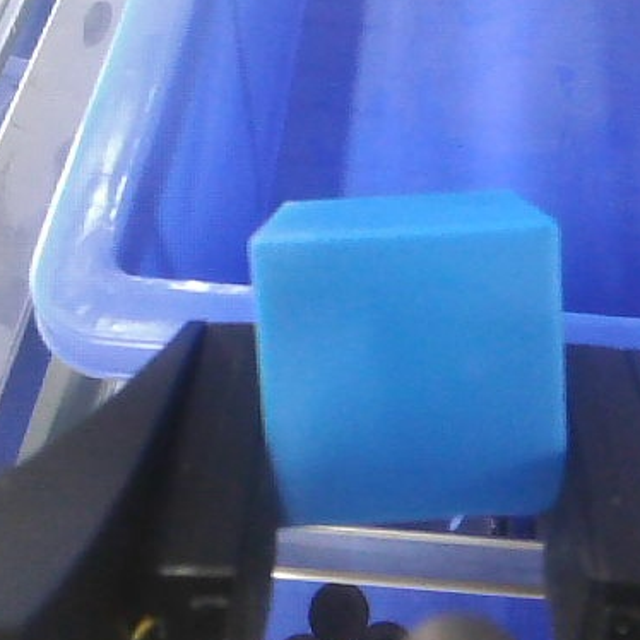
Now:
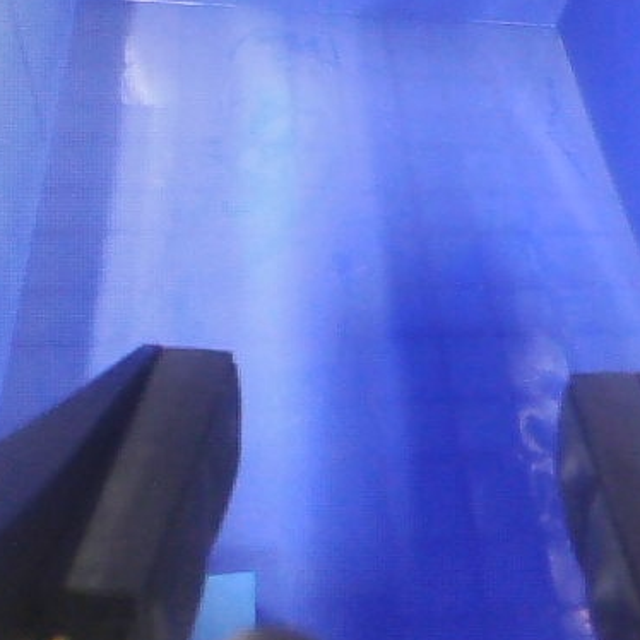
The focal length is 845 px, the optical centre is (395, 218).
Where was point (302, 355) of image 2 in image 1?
[526, 143]
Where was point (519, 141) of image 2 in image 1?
out of view
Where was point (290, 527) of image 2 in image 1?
hidden
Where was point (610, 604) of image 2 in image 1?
on the gripper
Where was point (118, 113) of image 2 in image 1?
out of view
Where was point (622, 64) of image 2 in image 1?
out of view
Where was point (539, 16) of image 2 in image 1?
out of view
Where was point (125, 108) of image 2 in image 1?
out of view
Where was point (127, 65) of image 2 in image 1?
out of view
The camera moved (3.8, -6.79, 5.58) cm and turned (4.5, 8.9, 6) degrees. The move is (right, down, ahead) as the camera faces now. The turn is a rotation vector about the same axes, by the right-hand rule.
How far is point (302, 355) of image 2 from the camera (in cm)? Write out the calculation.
Match in image 1: (526, 143)
Lens distortion: small
Without the rotation = (526, 143) rotated by (-4.5, -8.9, -6) degrees = (389, 204)
Disparity in y = 204 − 355 = -151 px
Pixels from centre = 204 − 218 = -14 px
Depth = (focal length × move down − pixels from centre × move ahead) ÷ disparity = (845 × (-6.79) − (-14) × 5.58) ÷ (-151) = (-5737.55 − (-78.12)) ÷ (-151) = -5659.43 ÷ (-151) = 37.5 cm
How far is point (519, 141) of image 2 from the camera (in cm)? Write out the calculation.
Match in image 1: out of view, so can't triangulate
Estimated depth ≈ 49.0 cm
